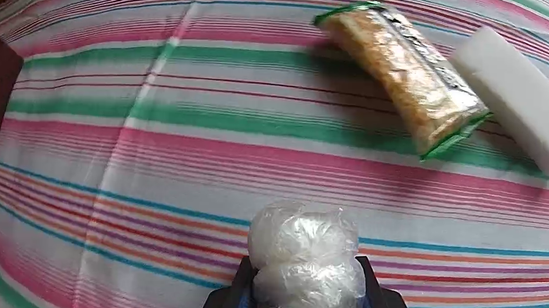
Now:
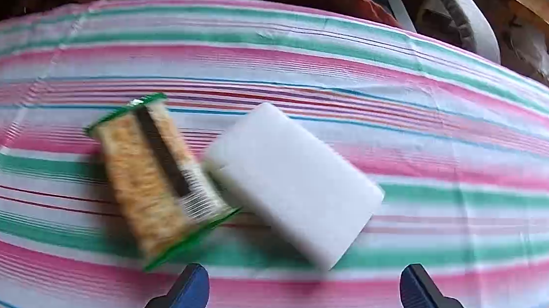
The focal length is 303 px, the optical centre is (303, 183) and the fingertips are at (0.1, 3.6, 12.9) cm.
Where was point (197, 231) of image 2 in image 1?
[463, 125]
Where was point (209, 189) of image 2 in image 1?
[468, 88]
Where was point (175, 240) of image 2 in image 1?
[450, 131]
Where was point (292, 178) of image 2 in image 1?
[527, 92]
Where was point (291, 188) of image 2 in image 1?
[529, 100]
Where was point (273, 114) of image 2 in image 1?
[497, 36]
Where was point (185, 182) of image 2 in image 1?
[448, 77]
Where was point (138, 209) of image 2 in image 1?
[412, 94]
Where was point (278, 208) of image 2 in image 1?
[523, 115]
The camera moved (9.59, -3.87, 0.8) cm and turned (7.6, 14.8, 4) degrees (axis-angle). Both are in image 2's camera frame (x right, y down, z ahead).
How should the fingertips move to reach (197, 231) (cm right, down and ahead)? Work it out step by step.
Match in image 1: (463, 125)
Lens distortion: too large to triangulate
Estimated depth ≈ 14.3 cm
Right of the camera ≈ -5.3 cm
Down from the camera ≈ 2.4 cm
Offset = (right, down, depth) - fingertips = (-5.3, 2.4, 14.3) - (0.1, 3.6, 12.9) = (-5.4, -1.2, 1.4) cm
Is that point where the fingertips would close? no
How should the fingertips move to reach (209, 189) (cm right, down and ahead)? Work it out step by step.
Match in image 1: (468, 88)
Lens distortion: too large to triangulate
Estimated depth ≈ 15.4 cm
Right of the camera ≈ -5.0 cm
Down from the camera ≈ 0.3 cm
Offset = (right, down, depth) - fingertips = (-5.0, 0.3, 15.4) - (0.1, 3.6, 12.9) = (-5.1, -3.3, 2.5) cm
Is that point where the fingertips would close? no
